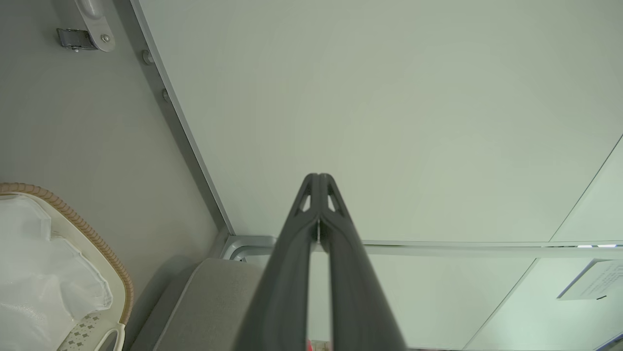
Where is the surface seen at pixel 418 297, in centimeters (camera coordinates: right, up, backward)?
(46.4, -55.8, -101.4)

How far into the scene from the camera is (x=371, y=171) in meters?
0.67

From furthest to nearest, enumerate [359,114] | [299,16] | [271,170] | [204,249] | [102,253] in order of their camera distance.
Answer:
[204,249] → [271,170] → [359,114] → [299,16] → [102,253]

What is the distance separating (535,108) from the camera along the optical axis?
1.689 feet

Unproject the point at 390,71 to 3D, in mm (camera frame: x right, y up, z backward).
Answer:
(172, 212, -516)

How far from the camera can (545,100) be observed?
502 millimetres

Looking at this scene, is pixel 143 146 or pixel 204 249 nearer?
pixel 143 146

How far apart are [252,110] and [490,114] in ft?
1.86

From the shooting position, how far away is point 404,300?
3.406ft

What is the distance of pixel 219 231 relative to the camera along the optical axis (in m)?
0.93

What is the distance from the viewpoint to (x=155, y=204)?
62.6 cm

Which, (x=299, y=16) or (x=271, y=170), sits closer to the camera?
(x=299, y=16)

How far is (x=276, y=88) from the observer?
568 mm

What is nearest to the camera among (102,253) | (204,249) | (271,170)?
(102,253)

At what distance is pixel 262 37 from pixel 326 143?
0.29m

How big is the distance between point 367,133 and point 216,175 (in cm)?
47.3

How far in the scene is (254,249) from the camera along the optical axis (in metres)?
0.92

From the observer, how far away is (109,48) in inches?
16.97

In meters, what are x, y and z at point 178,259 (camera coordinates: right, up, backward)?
(-0.403, -0.276, -0.708)

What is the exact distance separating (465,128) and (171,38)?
2.350 feet

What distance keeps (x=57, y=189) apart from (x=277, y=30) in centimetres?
51.3

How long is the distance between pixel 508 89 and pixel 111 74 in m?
0.88

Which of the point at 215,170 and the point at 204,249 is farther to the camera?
the point at 204,249
